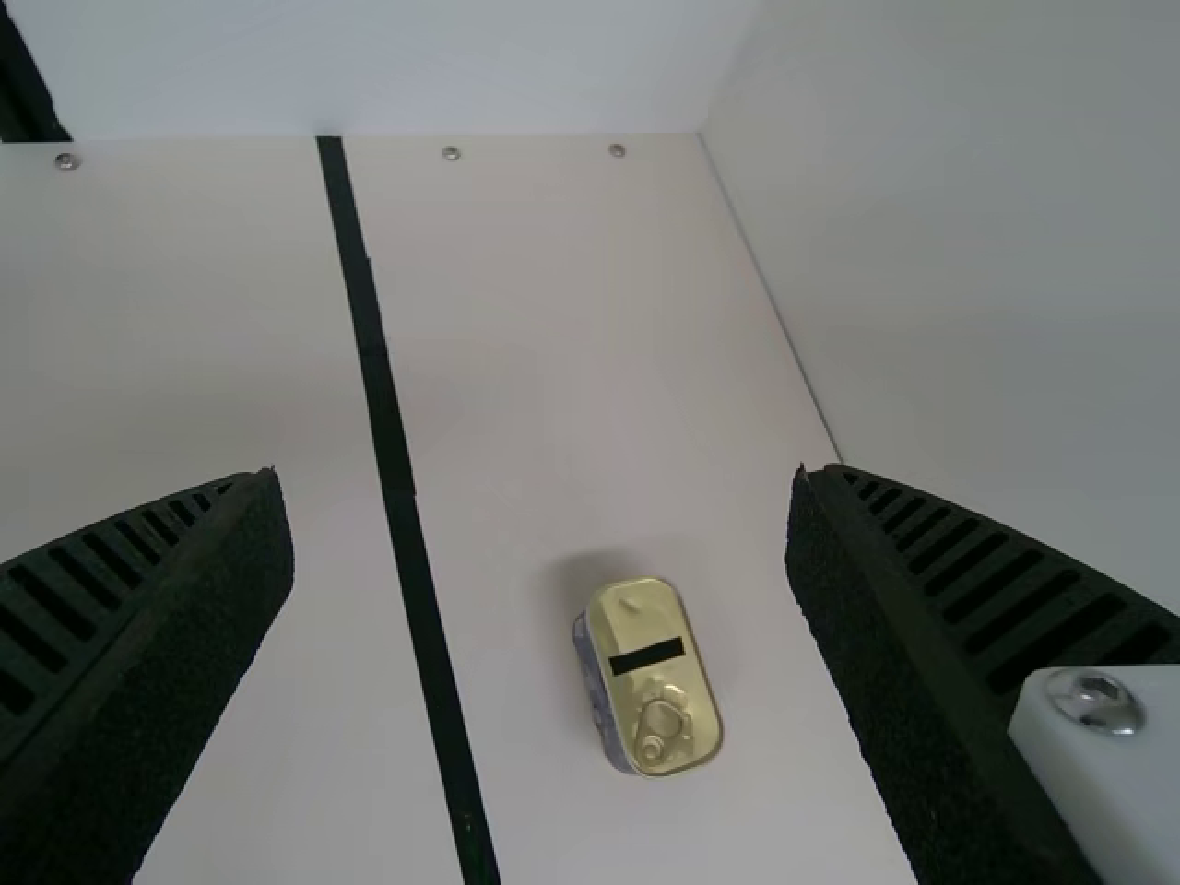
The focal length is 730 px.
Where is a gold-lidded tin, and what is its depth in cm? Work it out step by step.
Position in the image: (651, 681)
Opposite edges: (613, 584), (675, 773)
Apparent size = sqrt((675 - 613)**2 + (773 - 584)**2) = 199 px
Physical size ~ 10.0 cm
Depth = focal length * physical size / apparent size = 730 * 10.0 / 199 = 36.7 cm
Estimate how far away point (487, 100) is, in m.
0.55
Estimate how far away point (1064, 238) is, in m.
0.36
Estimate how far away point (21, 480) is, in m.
0.39
